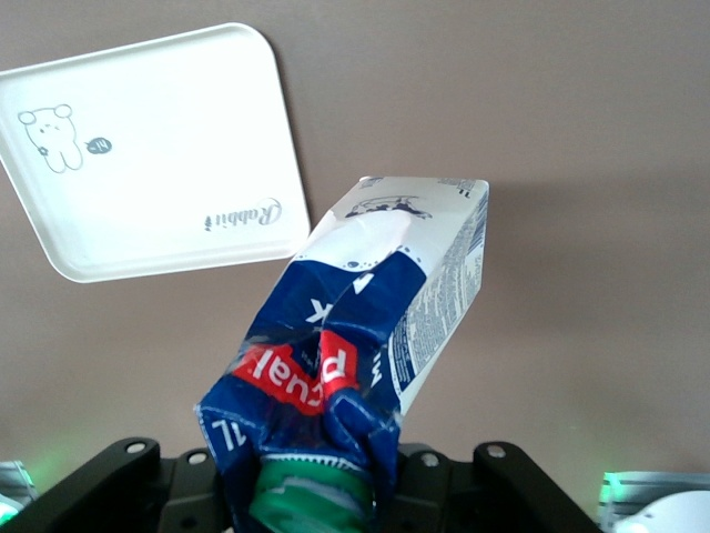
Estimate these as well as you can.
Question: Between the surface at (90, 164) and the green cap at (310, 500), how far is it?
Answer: Approx. 46.9 centimetres

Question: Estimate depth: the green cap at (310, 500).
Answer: Approx. 9.6 centimetres

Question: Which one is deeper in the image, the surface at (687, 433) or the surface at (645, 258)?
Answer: The surface at (687, 433)

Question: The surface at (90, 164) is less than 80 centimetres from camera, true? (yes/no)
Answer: Yes

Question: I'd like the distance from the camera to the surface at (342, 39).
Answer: Approx. 37.4 centimetres

